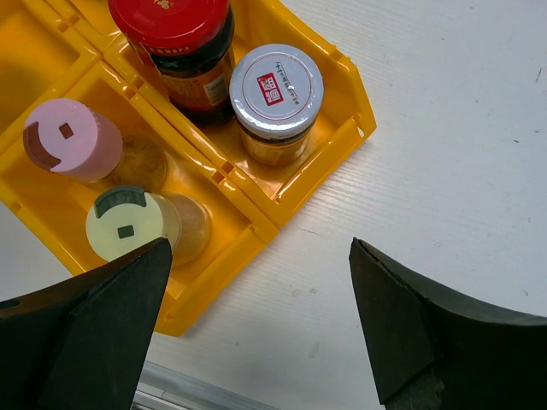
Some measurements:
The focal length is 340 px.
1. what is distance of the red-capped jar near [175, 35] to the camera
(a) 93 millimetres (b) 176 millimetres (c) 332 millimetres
b
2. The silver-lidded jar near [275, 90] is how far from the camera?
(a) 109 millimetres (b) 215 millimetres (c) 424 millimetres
b
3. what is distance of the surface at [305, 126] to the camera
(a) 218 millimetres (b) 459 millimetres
a
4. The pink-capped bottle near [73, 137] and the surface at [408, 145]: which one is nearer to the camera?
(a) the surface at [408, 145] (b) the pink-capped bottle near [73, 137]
b
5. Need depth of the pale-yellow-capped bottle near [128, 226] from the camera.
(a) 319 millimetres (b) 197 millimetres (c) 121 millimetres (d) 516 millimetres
b
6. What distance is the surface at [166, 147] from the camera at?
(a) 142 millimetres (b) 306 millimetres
b
